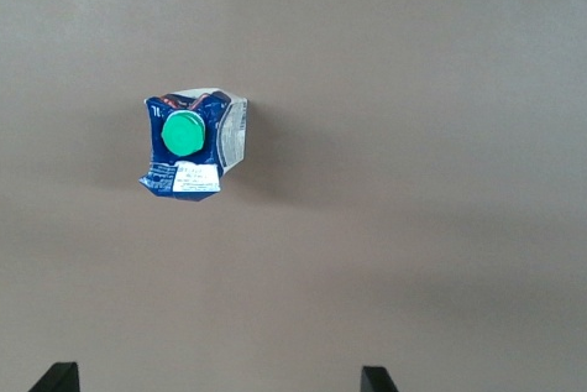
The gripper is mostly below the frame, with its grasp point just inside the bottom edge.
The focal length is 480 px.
1. How far are the gripper fingertips from the milk, in mm?
225 mm.
